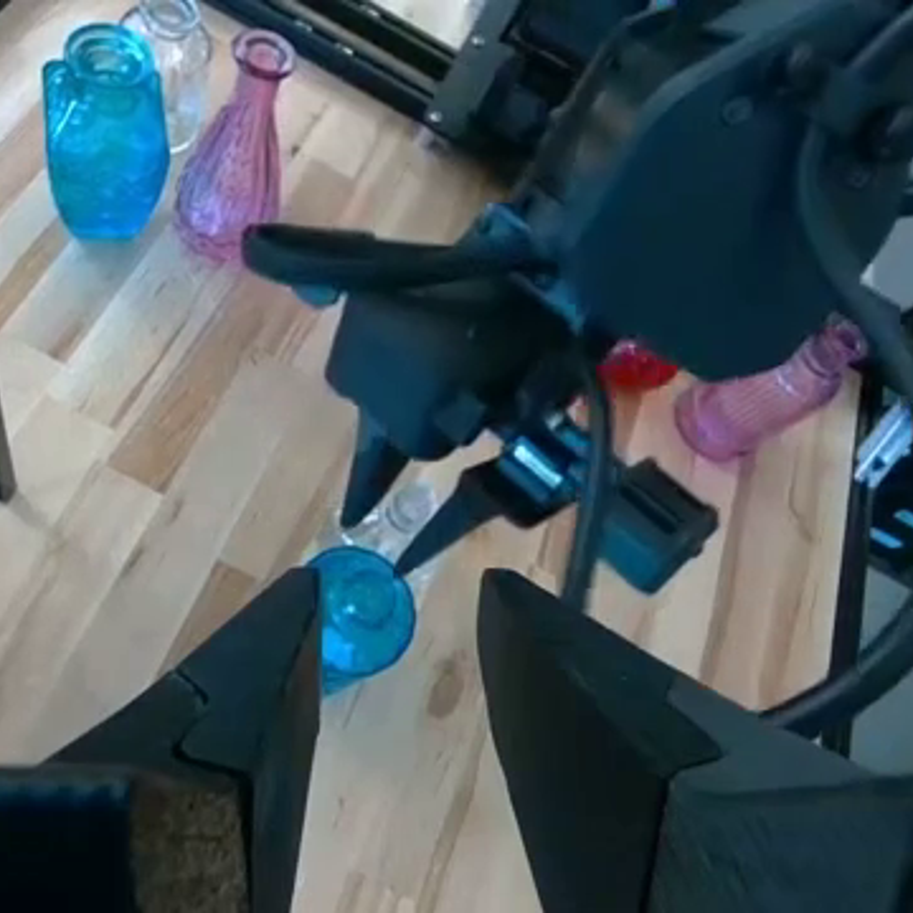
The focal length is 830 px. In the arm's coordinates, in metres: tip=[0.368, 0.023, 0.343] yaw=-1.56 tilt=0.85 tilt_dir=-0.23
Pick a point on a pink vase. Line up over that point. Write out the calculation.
Pink vase: at (244, 158)
Going straight down, the gripper lands at: (174, 805)
Error right in the image ≈ 0.001 m
Error up in the image ≈ 0.353 m
Image right, in the arm's axes = (cos(yaw), sin(yaw)) = (cos(-1.56), sin(-1.56)) = (0.011, -1.000)
Image up, in the arm's axes = (-sin(yaw), cos(yaw)) = (1.000, 0.011)
Move = error right × image right + error up × image up = 0.001 × (0.011, -1.000) + 0.353 × (1.000, 0.011) = (0.353, 0.003) m
New position = tip + move = (0.368, 0.023) + (0.353, 0.003) = (0.721, 0.026) m
Length of the move = √(0.353² + 0.003²) = 0.353 m
Already lined up (within 0.02 m)? 0.353 ≥ 0.02, so no
